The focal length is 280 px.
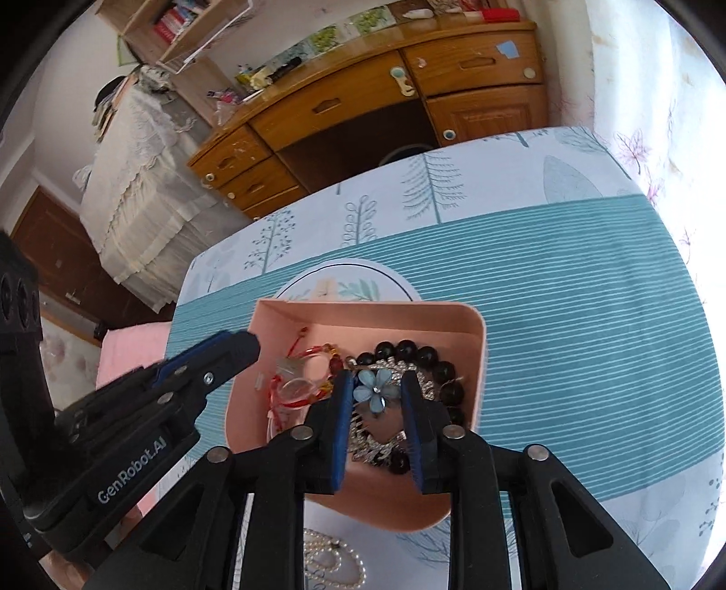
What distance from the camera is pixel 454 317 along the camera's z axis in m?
0.16

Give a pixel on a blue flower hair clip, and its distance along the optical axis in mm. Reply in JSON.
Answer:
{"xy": [375, 391], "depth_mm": 176}

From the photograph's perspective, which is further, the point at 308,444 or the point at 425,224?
the point at 425,224

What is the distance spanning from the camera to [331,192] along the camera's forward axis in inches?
12.73

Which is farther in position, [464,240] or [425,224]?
[425,224]

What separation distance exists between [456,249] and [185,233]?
123.0 cm

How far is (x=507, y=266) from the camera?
0.19 m

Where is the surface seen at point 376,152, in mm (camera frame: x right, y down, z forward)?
(5, -514, 794)

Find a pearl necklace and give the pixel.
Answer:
(336, 561)

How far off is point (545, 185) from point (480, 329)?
0.553 feet

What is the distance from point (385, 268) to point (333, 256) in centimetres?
6.4

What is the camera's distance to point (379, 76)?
1.679ft

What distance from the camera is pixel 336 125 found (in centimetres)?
68.2

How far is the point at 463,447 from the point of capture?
6.9cm

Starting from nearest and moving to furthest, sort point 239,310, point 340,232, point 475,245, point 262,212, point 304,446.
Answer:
point 304,446
point 475,245
point 340,232
point 239,310
point 262,212

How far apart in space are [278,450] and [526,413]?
14.9 cm

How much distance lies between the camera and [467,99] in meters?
0.54

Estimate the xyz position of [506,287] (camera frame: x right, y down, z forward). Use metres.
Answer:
(0.095, -0.019, 0.187)

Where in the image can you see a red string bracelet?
(313, 352)

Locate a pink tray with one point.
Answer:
(479,363)

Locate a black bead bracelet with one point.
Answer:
(436, 359)

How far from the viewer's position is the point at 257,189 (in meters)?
0.92

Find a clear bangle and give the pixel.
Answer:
[297,388]
